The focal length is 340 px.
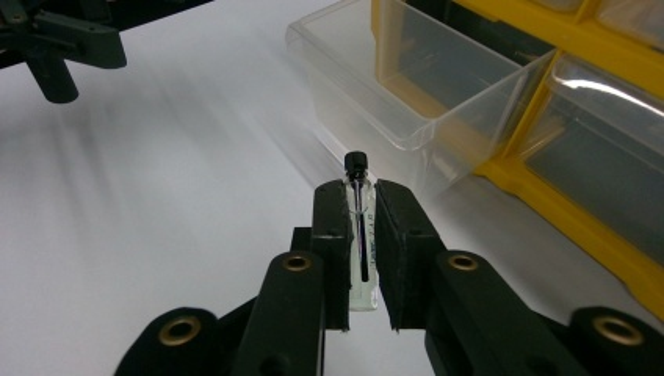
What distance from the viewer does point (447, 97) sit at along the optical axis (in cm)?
24.5

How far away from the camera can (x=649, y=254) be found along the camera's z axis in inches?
7.29

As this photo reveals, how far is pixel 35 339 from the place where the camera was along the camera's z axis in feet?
0.689

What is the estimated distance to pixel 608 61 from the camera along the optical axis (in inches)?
5.93

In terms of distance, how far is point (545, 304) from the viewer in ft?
0.651

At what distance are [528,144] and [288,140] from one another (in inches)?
7.10

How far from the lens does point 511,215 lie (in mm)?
235

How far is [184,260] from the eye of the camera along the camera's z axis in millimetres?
234

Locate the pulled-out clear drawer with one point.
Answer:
(407, 86)

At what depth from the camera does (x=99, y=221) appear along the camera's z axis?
0.259 m

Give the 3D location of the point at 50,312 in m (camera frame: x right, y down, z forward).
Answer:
(-0.182, 0.081, 0.220)

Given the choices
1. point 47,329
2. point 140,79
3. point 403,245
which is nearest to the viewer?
point 403,245

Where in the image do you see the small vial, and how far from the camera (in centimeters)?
(359, 227), 9.1 centimeters

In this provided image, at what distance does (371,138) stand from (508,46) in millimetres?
96

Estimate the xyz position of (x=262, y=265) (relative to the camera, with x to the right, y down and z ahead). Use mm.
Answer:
(-46, 52, 227)

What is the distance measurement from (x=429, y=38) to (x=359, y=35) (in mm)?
50

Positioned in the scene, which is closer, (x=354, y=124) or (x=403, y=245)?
(x=403, y=245)

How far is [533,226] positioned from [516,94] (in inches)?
3.86

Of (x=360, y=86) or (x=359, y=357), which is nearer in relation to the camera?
(x=360, y=86)
